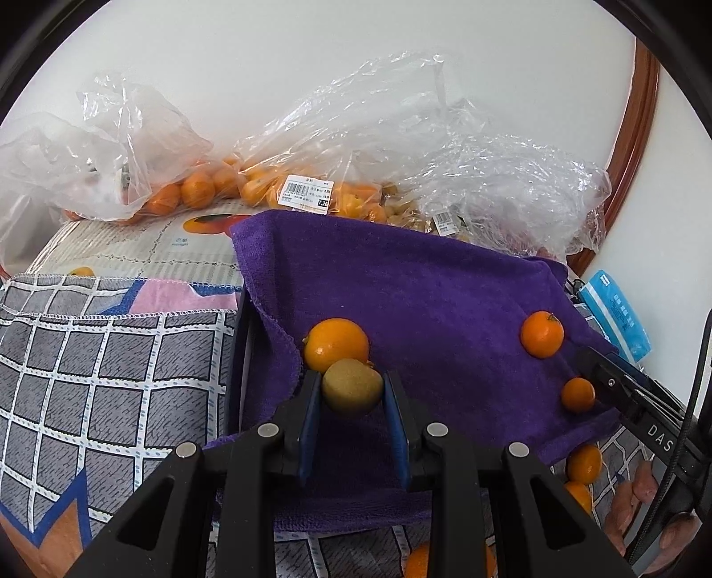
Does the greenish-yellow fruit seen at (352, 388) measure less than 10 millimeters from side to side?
no
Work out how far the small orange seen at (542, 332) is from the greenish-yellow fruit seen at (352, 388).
185 millimeters
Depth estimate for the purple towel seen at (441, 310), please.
217 millimeters
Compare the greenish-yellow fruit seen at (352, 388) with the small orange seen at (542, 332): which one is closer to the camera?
the greenish-yellow fruit
